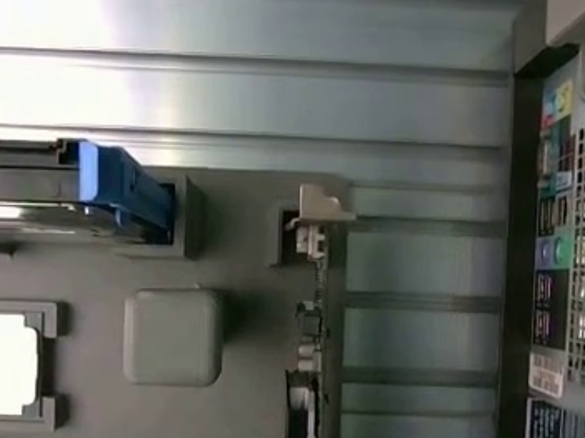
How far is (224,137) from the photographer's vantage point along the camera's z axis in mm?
349

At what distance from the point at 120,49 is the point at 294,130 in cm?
10.0

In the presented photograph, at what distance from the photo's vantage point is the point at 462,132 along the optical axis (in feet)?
1.148

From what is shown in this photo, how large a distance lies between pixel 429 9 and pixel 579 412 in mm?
214

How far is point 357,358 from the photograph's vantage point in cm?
34.0

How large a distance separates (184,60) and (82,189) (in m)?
0.188

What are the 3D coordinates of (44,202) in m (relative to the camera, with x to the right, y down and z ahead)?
(-0.071, -0.005, 0.189)

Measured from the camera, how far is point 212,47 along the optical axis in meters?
0.353

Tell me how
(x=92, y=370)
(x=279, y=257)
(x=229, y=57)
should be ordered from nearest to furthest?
(x=279, y=257)
(x=92, y=370)
(x=229, y=57)

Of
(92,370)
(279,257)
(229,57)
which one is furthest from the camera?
(229,57)

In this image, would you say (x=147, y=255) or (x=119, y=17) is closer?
(x=147, y=255)

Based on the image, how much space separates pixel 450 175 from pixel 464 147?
1.6 cm

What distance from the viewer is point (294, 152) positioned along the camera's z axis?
349mm

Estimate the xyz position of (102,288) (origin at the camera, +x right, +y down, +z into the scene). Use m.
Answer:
(-0.097, 0.036, 0.334)

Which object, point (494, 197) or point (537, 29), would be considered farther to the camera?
point (494, 197)

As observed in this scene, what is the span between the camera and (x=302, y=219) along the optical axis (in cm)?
22.2

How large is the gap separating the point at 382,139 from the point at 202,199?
0.323 ft

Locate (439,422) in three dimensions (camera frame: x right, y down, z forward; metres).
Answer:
(0.077, 0.107, 0.337)

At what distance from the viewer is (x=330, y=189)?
34.3cm

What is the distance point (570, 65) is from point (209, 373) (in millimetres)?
223

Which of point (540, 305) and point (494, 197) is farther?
point (494, 197)

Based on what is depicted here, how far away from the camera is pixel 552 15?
299mm

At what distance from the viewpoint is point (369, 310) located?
0.342 meters
